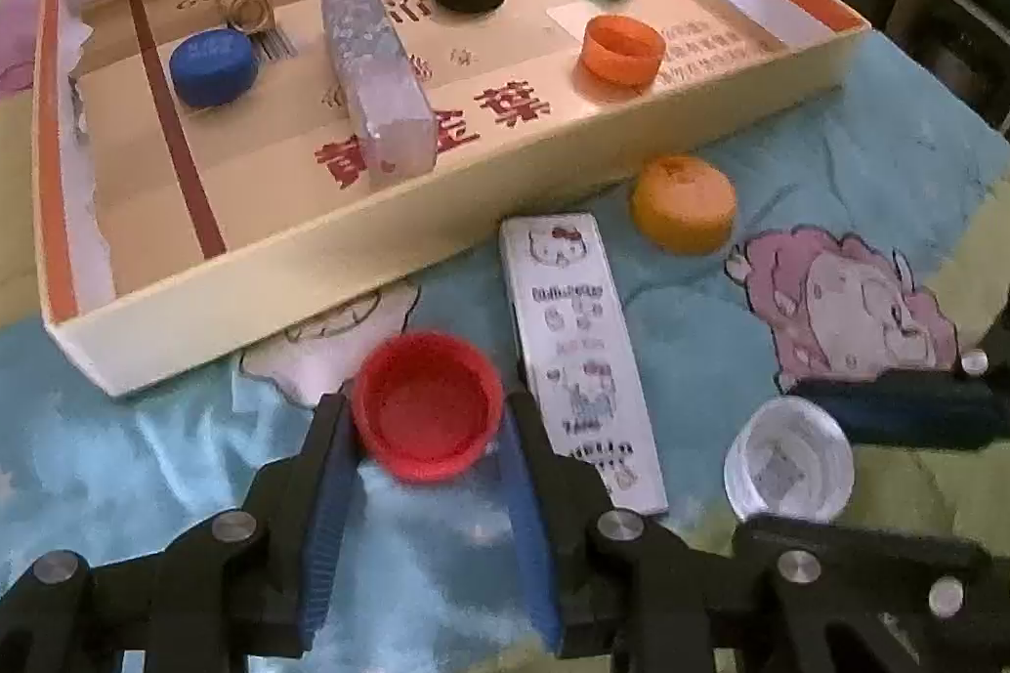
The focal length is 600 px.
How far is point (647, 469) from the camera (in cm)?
11.0
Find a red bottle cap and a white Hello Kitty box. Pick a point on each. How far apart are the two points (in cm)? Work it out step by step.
Red bottle cap: at (430, 402), depth: about 12.1 cm
White Hello Kitty box: at (581, 357), depth: about 12.5 cm
Gap across the image: about 3.4 cm
Depth gap = 12.5 - 12.1 = 0.4 cm
Total distance = sqrt(gap across the image^2 + depth gap^2) = sqrt(3.4^2 + 0.4^2) = 3.4 cm
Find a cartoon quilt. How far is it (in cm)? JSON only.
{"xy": [49, 454], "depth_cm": 11.5}
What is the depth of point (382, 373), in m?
0.121
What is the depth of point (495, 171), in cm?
13.3
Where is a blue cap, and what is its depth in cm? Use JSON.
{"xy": [212, 68], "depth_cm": 17.8}
